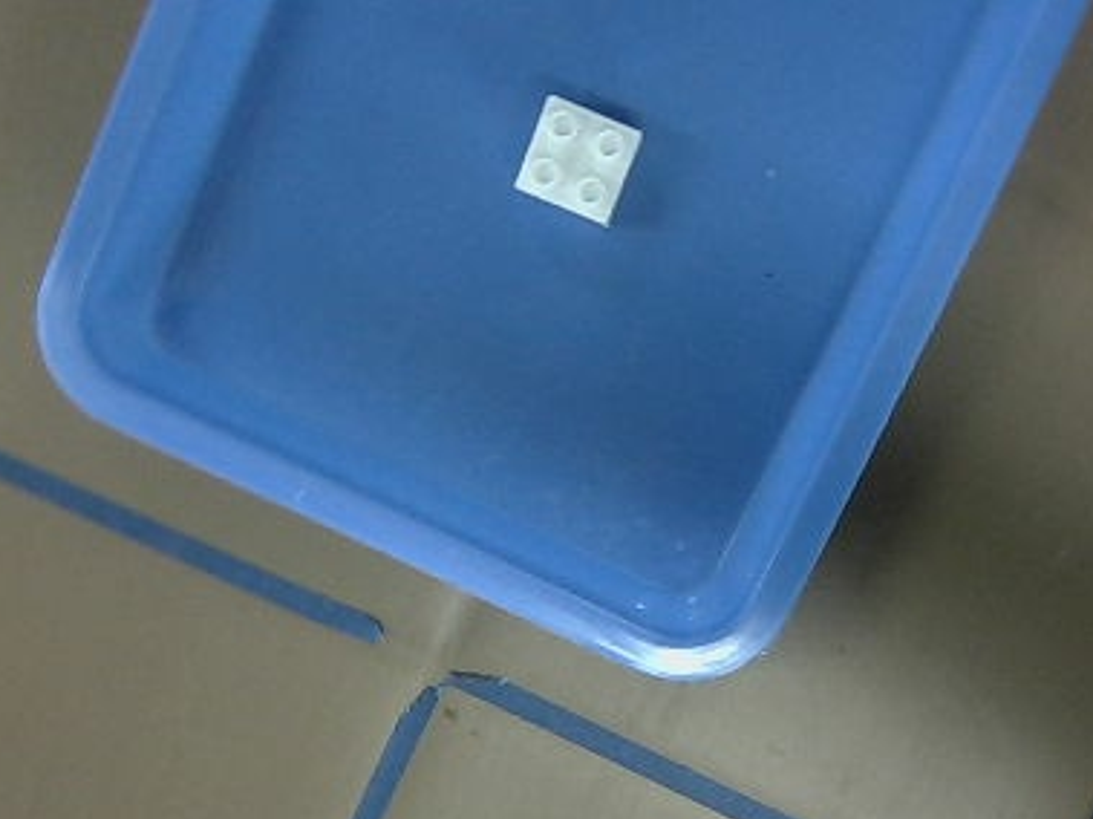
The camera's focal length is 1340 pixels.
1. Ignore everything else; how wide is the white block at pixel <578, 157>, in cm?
3.3
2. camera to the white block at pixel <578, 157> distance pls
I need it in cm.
43.4
